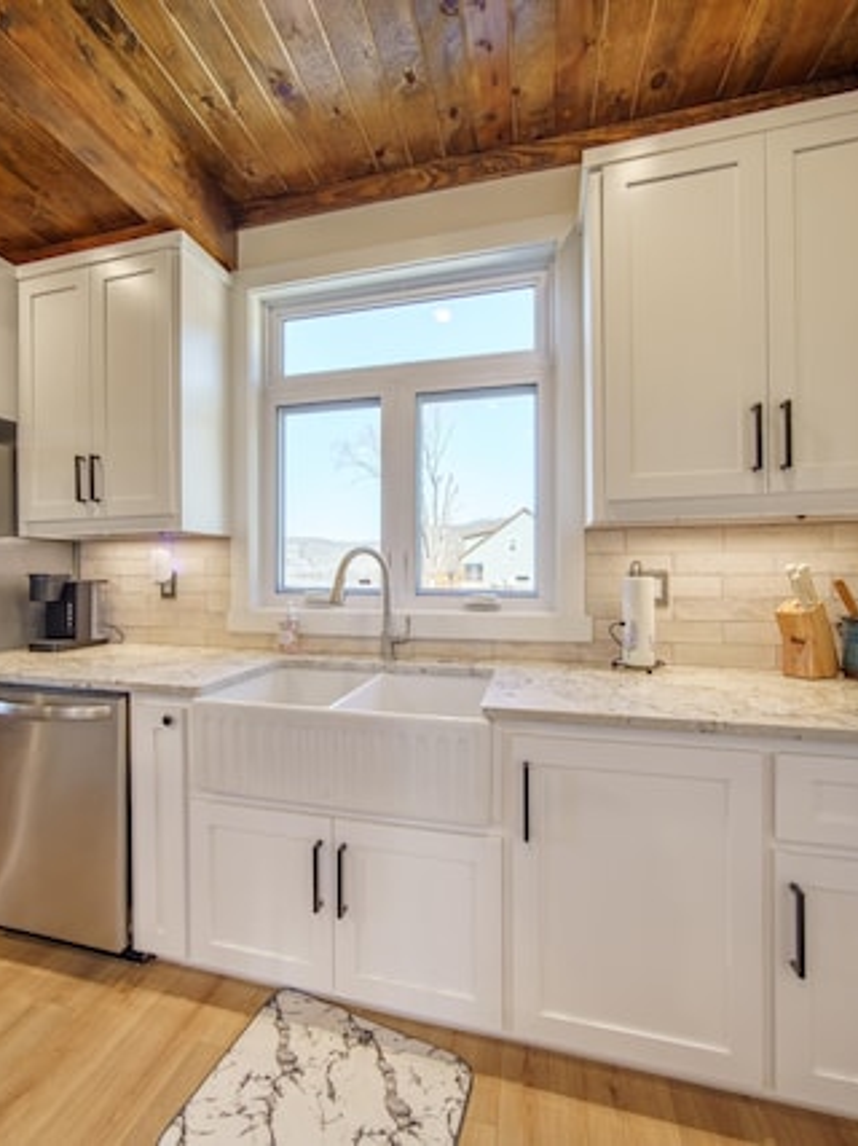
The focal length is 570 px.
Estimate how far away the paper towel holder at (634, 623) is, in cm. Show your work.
Edges: (638, 562), (636, 670)
Physical size ≈ 34.9 cm
Size in pixels = √((638 - 636)² + (670 - 562)²) = 108 px
Distance = focal length × physical size / size in pixels = 570 × 34.9 / 108 = 184.2 cm
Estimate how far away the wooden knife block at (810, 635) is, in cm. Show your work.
Edges: (806, 604), (807, 680)
Physical size ≈ 22.1 cm
Size in pixels = √((807 - 806)² + (680 - 604)²) = 76 px
Distance = focal length × physical size / size in pixels = 570 × 22.1 / 76 = 165.8 cm
